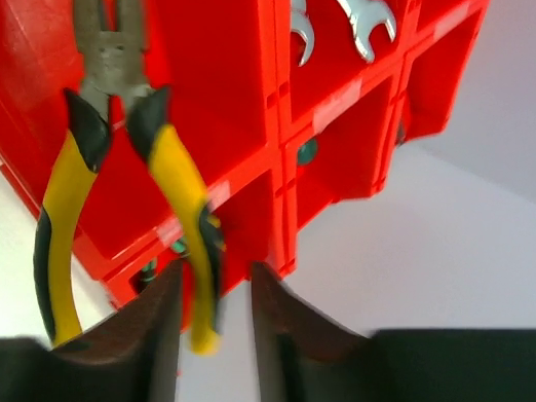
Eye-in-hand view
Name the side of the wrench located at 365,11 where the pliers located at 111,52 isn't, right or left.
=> Right
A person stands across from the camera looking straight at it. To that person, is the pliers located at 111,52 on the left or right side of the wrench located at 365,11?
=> Right
